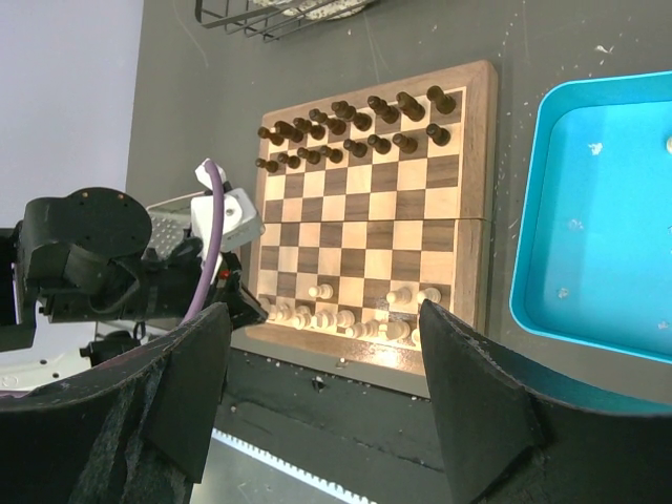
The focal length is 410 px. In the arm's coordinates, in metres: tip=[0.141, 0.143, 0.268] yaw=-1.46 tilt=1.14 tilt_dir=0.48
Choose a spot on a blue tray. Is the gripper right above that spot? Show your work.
Blue tray: at (593, 259)
Going straight down, the gripper lands at: (512, 314)
Offset right in the picture ≈ 0.064 m
Offset up in the picture ≈ 0.043 m
Picture right, in the arm's axes = (cos(yaw), sin(yaw)) = (cos(-1.46), sin(-1.46)) = (0.111, -0.994)
Picture up, in the arm's axes = (-sin(yaw), cos(yaw)) = (0.994, 0.111)
Move = offset right · picture right + offset up · picture up = 0.064 · (0.111, -0.994) + 0.043 · (0.994, 0.111) = (0.050, -0.059) m
Goal = tip + move = (0.141, 0.143) + (0.050, -0.059) = (0.191, 0.084) m
Length of the move = √(0.050² + (-0.059)²) = 0.077 m
Lined up (within 0.02 m)? 0.077 ≥ 0.02, so no
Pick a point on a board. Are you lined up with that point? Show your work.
Board: at (368, 226)
Going straight down, the gripper lands at: (512, 314)
Offset right in the picture ≈ -0.129 m
Offset up in the picture ≈ 0.089 m
Picture right, in the arm's axes = (cos(yaw), sin(yaw)) = (cos(-1.46), sin(-1.46)) = (0.111, -0.994)
Picture up, in the arm's axes = (-sin(yaw), cos(yaw)) = (0.994, 0.111)
Move = offset right · picture right + offset up · picture up = -0.129 · (0.111, -0.994) + 0.089 · (0.994, 0.111) = (0.074, 0.138) m
Goal = tip + move = (0.141, 0.143) + (0.074, 0.138) = (0.215, 0.281) m
Length of the move = √(0.074² + 0.138²) = 0.157 m
Lined up (within 0.02 m)? 0.157 ≥ 0.02, so no
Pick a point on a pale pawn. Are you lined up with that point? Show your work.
Pale pawn: at (322, 291)
Going straight down, the gripper lands at: (512, 314)
Offset right in the picture ≈ -0.183 m
Offset up in the picture ≈ 0.023 m
Picture right, in the arm's axes = (cos(yaw), sin(yaw)) = (cos(-1.46), sin(-1.46)) = (0.111, -0.994)
Picture up, in the arm's axes = (-sin(yaw), cos(yaw)) = (0.994, 0.111)
Move = offset right · picture right + offset up · picture up = -0.183 · (0.111, -0.994) + 0.023 · (0.994, 0.111) = (0.003, 0.184) m
Goal = tip + move = (0.141, 0.143) + (0.003, 0.184) = (0.144, 0.327) m
Length of the move = √(0.003² + 0.184²) = 0.184 m
Lined up (within 0.02 m)? 0.184 ≥ 0.02, so no
